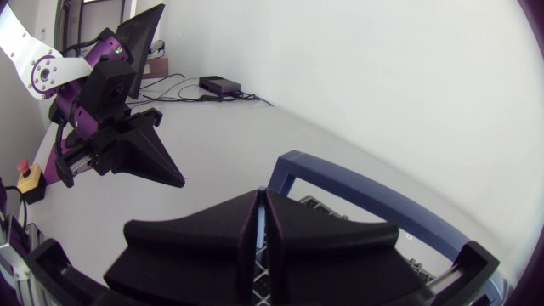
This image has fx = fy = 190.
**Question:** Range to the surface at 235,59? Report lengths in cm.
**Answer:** 96.7

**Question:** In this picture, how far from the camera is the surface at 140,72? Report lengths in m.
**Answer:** 0.571

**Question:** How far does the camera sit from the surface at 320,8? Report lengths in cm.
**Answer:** 56.9

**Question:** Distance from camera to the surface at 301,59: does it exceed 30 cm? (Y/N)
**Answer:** Y.

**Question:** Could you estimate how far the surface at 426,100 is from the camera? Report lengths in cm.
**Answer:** 41.3

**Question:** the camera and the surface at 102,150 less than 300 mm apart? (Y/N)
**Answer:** Y.

